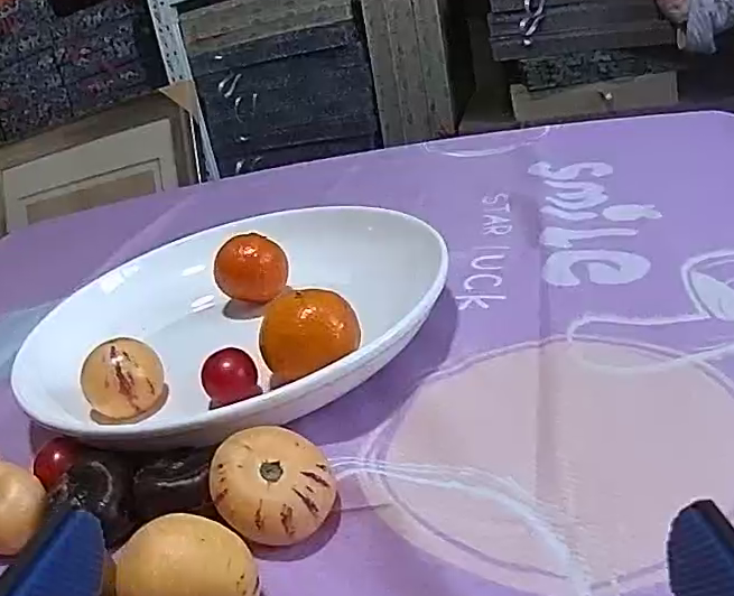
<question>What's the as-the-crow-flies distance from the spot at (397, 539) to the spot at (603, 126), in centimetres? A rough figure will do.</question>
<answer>Around 59 centimetres.</answer>
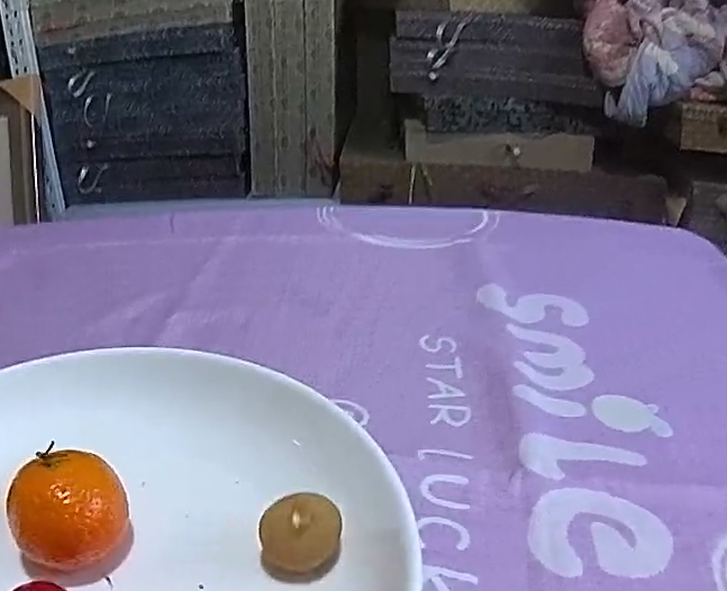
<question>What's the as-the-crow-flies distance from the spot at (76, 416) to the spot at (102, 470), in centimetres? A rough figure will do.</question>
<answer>Around 8 centimetres.</answer>
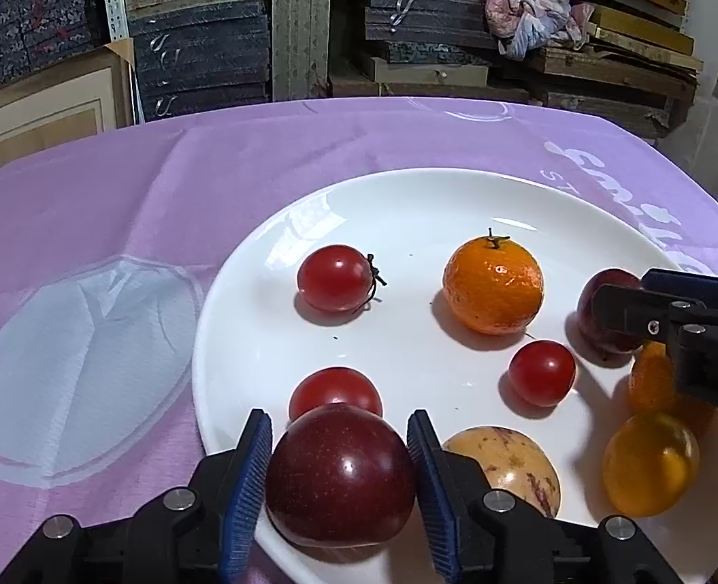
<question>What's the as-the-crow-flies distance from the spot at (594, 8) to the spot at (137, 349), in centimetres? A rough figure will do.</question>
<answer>Around 148 centimetres.</answer>
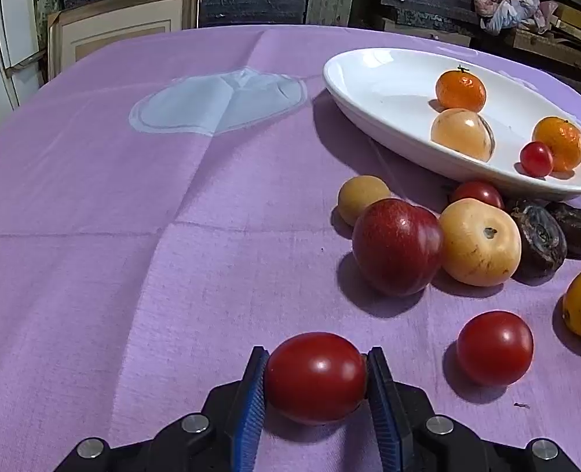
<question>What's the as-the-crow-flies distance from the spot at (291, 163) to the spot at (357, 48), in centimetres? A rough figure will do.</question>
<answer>Around 35 centimetres.</answer>
